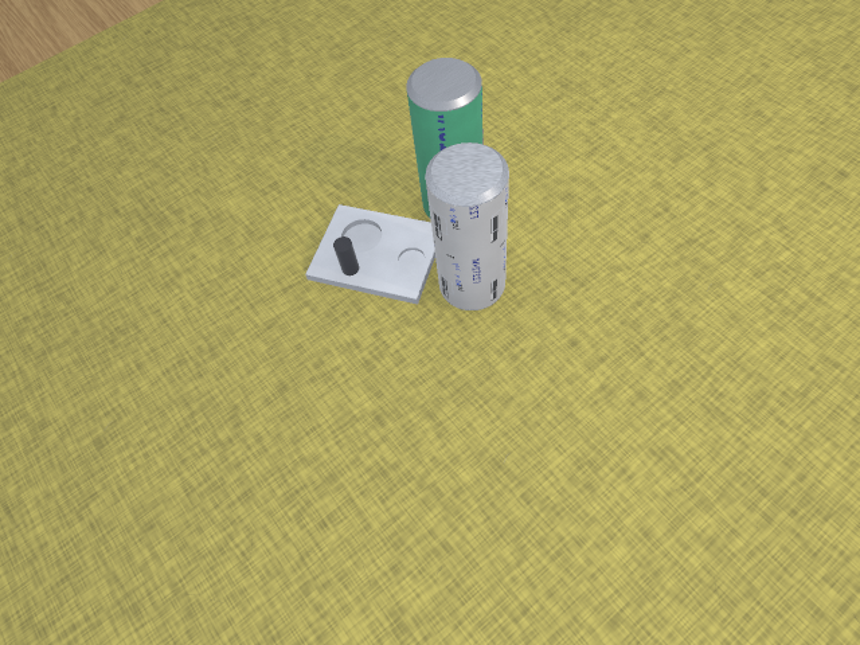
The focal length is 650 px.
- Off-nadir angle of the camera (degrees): 30
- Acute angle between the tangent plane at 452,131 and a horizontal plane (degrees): 90
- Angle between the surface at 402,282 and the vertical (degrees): 90
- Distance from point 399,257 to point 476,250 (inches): 4.5
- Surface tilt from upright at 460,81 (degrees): 90
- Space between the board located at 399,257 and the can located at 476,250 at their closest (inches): 0.4
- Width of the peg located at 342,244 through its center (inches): 0.6
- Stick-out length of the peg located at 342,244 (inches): 1.3
